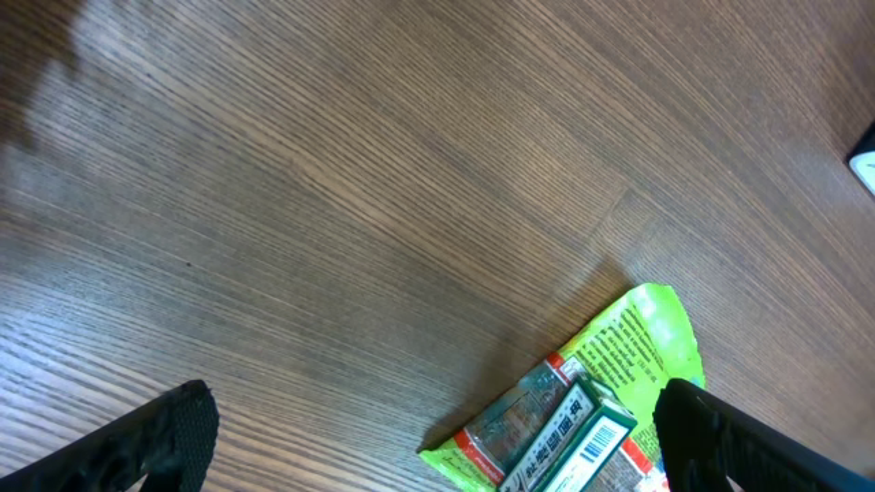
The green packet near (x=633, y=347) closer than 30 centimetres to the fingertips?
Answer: Yep
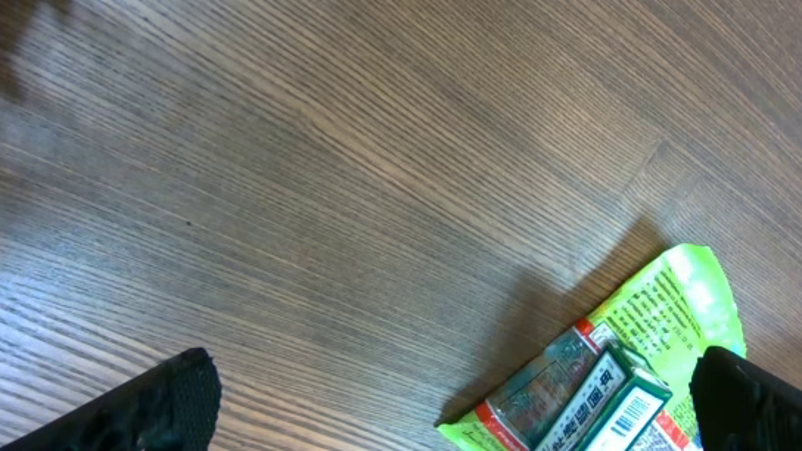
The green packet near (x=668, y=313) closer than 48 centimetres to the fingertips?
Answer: Yep
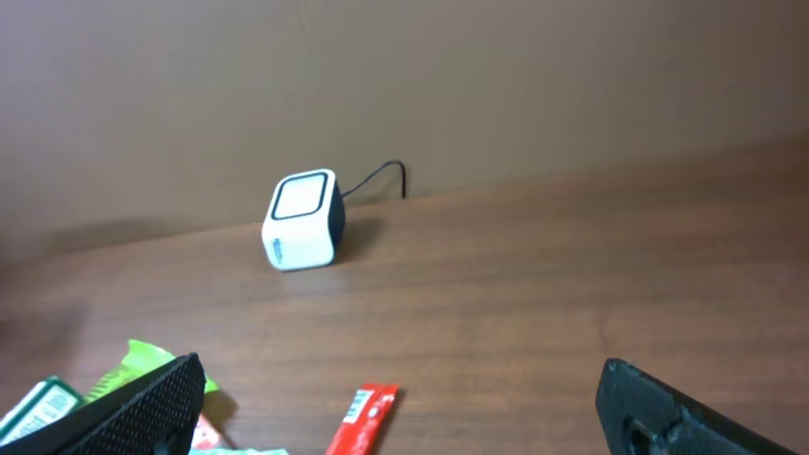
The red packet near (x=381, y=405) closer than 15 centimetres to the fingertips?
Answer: Nope
